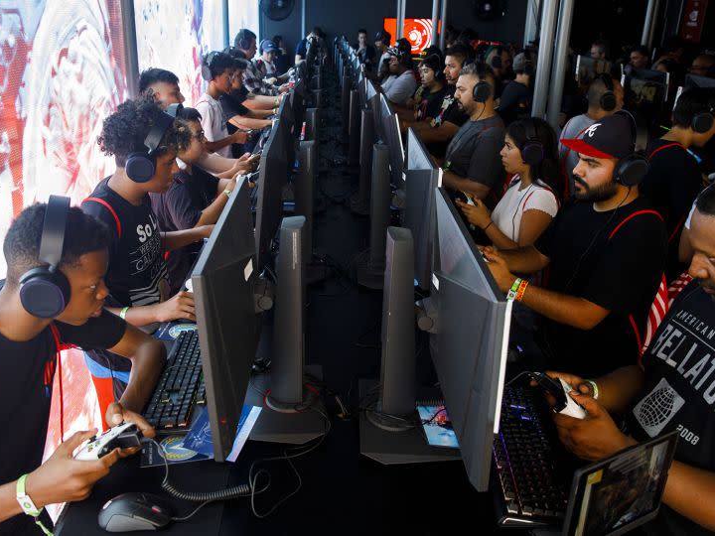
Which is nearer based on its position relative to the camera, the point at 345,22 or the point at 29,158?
the point at 29,158

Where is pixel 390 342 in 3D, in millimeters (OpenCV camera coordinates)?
(88, 199, 1571)

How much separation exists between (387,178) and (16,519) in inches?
74.7

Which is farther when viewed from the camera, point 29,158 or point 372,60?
point 372,60

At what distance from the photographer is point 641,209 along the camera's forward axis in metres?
1.96

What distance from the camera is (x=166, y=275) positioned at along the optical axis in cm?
244

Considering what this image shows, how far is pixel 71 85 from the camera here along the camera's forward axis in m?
2.71

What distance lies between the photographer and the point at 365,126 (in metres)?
3.89

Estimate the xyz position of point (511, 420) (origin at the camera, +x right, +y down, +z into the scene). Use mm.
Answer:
(414, 410, 1602)

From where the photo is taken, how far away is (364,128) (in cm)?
390

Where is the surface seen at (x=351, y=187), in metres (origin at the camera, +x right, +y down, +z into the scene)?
(-0.05, -0.60, 4.35)

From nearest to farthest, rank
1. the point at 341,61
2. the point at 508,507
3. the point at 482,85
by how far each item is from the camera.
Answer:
the point at 508,507, the point at 482,85, the point at 341,61

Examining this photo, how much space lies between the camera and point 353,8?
606 inches

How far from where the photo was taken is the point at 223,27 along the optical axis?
8.25 meters

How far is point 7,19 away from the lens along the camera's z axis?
2121 mm

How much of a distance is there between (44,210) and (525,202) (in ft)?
6.42

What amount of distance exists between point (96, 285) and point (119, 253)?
720 millimetres

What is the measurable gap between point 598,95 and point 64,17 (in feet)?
11.1

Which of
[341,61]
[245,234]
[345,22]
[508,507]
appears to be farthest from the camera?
[345,22]

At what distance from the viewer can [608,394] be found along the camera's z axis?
1.66 meters

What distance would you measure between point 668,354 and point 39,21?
2.58 meters

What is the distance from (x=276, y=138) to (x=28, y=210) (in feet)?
4.37
